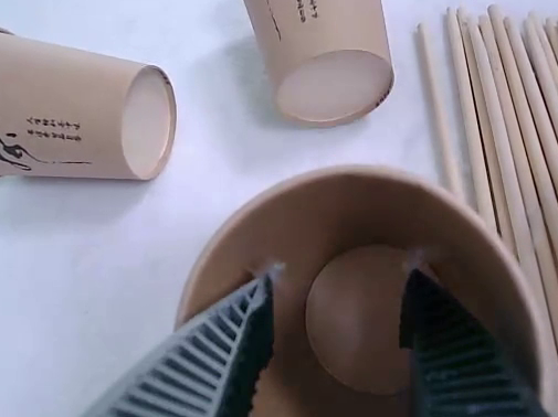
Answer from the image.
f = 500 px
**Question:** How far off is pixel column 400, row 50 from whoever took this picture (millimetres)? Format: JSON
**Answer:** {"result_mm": 253}

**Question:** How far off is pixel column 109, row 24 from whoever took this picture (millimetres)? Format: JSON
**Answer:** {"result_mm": 325}

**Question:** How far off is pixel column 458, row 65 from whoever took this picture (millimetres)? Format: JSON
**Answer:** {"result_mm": 236}

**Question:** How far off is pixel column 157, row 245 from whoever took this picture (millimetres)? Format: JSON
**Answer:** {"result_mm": 230}

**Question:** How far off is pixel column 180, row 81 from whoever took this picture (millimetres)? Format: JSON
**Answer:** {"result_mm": 282}

